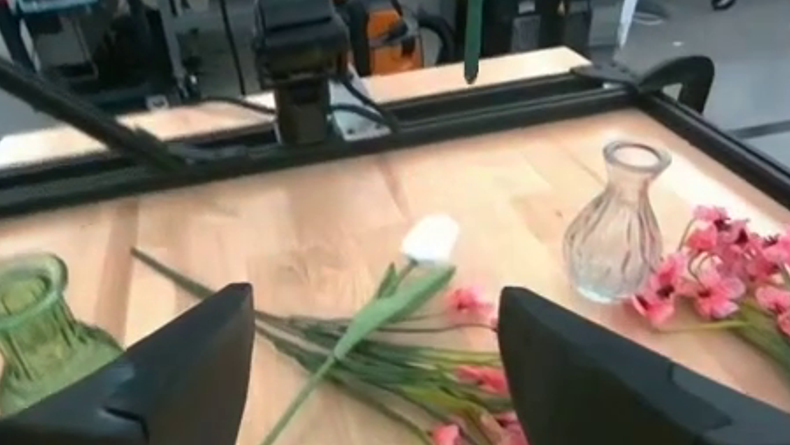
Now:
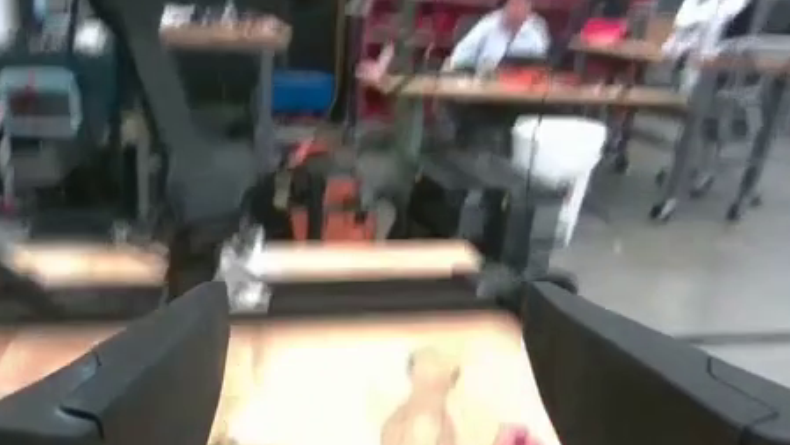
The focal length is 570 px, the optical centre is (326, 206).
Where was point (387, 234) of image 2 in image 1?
[436, 61]
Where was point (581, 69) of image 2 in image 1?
out of view
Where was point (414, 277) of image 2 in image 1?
[530, 86]
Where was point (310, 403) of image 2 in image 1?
[465, 224]
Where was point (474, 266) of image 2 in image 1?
[592, 66]
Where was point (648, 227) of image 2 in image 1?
[710, 17]
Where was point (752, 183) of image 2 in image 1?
out of view
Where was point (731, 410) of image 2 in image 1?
on the gripper
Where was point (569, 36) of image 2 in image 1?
out of view
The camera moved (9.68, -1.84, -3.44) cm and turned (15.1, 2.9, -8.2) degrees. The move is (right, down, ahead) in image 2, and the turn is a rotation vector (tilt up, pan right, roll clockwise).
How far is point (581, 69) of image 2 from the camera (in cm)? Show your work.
Match in image 1: out of view, so can't triangulate
Depth by eye ≈ 377.0 cm
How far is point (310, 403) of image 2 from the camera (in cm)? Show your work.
Match in image 1: (465, 224)
Lens distortion: small
Corrected for the turn = (465, 224) rotated by (-15.1, -2.9, 8.2) degrees = (426, 397)
Disparity in x = 426 - 310 = 116 px
Pixels from centre = 426 - 326 = 100 px
Depth = (focal length * move right - pixels from centre * move ahead) / disparity = (570 * 9.68 - 100 * (-3.44)) / 116 = (5517.6 - (-344)) / 116 = 5861.6 / 116 = 50.5 cm
